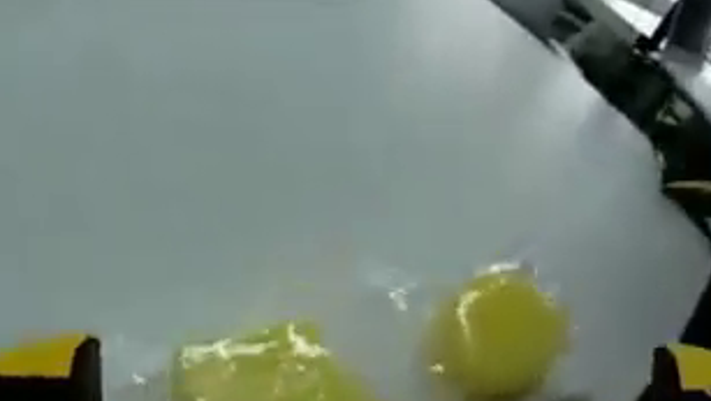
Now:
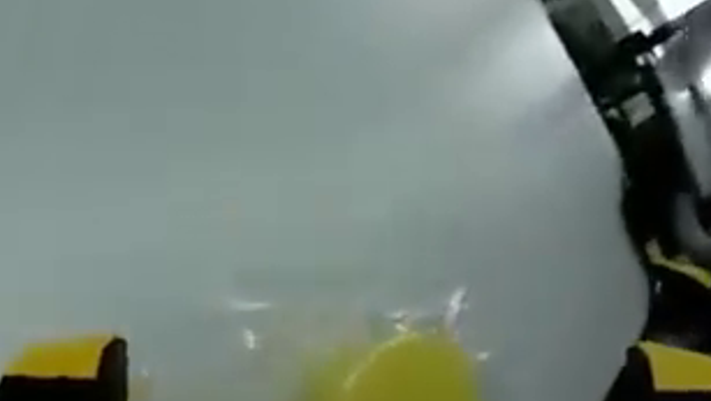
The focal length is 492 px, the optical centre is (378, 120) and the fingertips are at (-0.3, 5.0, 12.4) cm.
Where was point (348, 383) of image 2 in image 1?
[459, 315]
